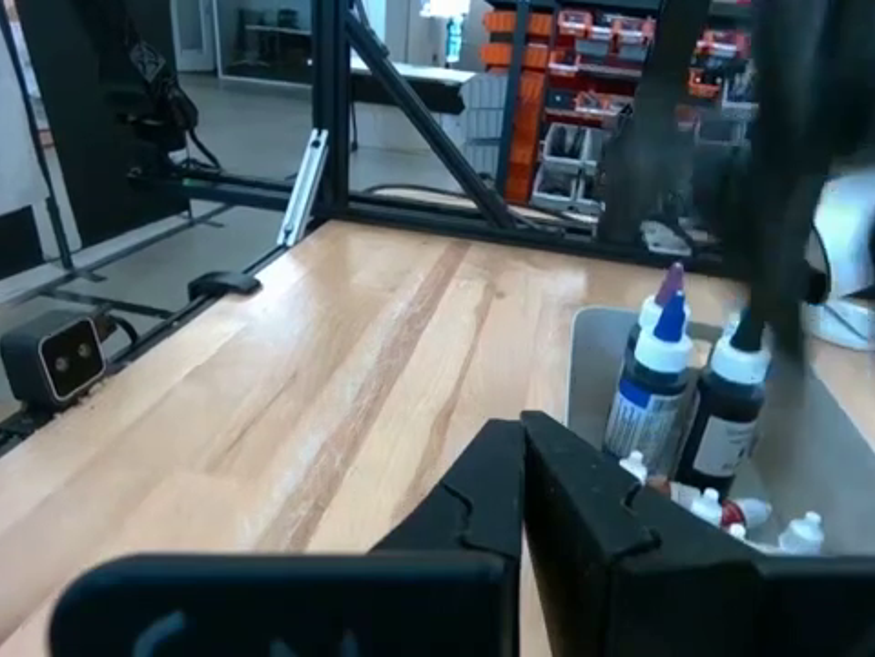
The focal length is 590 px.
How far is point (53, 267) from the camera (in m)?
2.430
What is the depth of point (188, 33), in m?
4.565
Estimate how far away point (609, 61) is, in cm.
223.1
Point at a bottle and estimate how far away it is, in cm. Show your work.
Position in the image: (728, 398)
Edge pixels: (696, 394), (760, 410)
Size in the image = sqrt((760 - 696)^2 + (410 - 394)^2) = 66 px
True size: about 3.3 cm
Distance from the camera = focal length * true size / size in the image = 590 * 3.3 / 66 = 29.5 cm
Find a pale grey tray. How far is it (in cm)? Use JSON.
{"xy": [813, 471], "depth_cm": 31.3}
